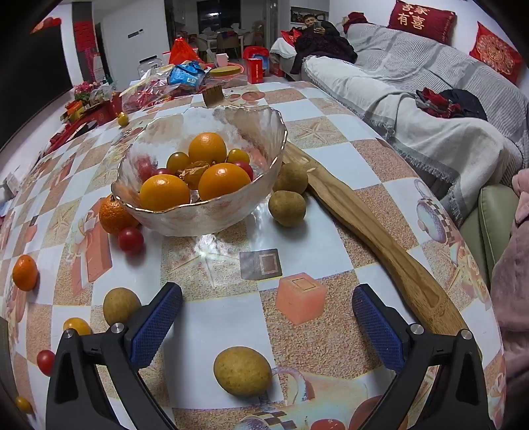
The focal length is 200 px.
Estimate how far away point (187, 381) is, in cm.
8.1
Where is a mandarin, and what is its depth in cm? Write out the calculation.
Position in the image: (223, 178)
Endpoints: (198, 186), (245, 172)
Apparent span = sqrt((245 - 198)^2 + (186 - 172)^2) = 49 px
Real span: about 3.2 cm
Depth = focal length * real span / apparent span = 200 * 3.2 / 49 = 13.1 cm
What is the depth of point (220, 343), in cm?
9.6
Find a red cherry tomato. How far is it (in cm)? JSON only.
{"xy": [129, 237], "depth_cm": 11.8}
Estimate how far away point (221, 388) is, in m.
0.08
